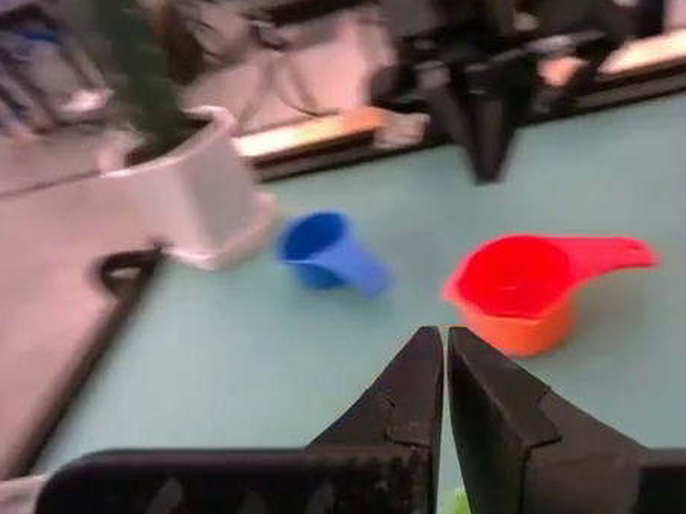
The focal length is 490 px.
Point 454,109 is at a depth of three hundred thirty-five millimetres.
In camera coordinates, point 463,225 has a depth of four hundred eighty-one millimetres.
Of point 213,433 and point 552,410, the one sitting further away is point 213,433.
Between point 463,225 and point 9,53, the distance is four thousand eight hundred thirty-six millimetres.
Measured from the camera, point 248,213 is five hundred seventy-four millimetres away.
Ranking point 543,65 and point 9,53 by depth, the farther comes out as point 9,53.
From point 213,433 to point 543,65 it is three hundred seventy-one millimetres.
